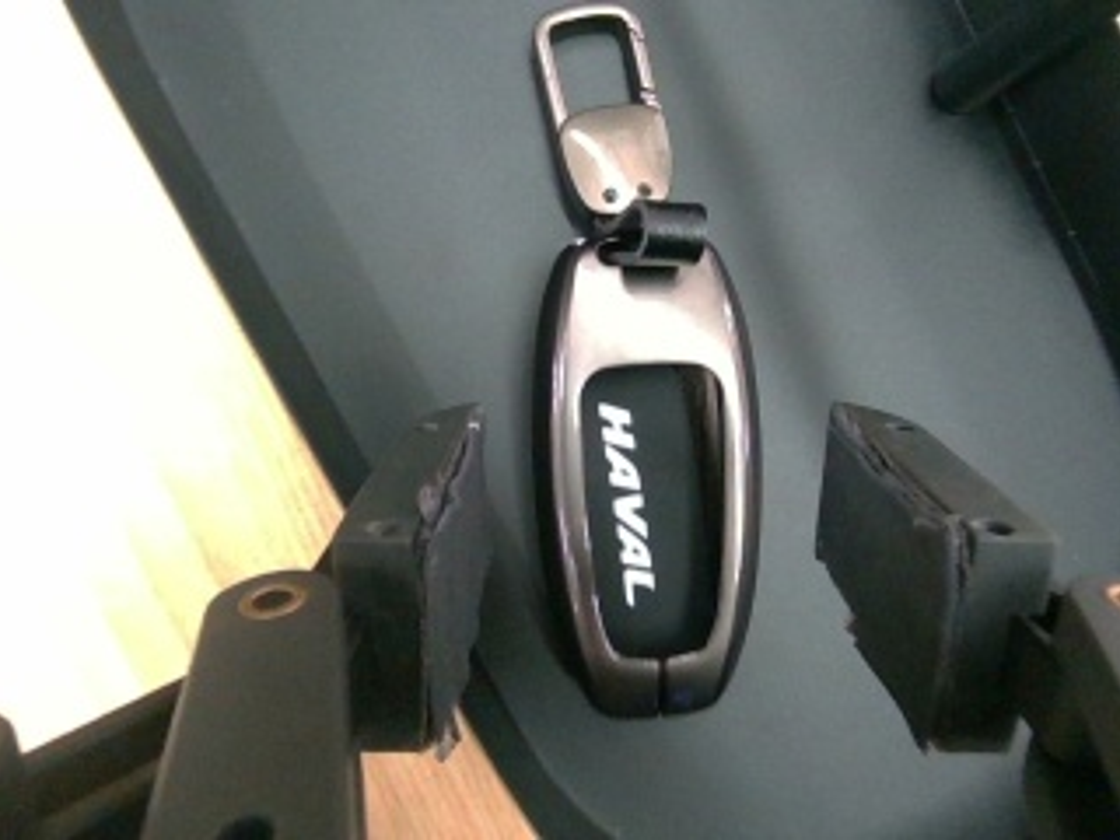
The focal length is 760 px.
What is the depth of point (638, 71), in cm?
15.0
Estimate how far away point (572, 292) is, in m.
0.14
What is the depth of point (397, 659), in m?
0.07
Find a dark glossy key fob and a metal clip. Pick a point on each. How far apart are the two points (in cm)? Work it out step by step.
Dark glossy key fob: pixel (645, 400), depth ≈ 14.3 cm
Metal clip: pixel (614, 134), depth ≈ 14.7 cm
Difference across the image ≈ 5.2 cm
Depth difference = 14.7 − 14.3 = 0.4 cm
Straight-line distance = √(difference across the image² + depth difference²) = √(5.2² + 0.4²) = 5.2 cm
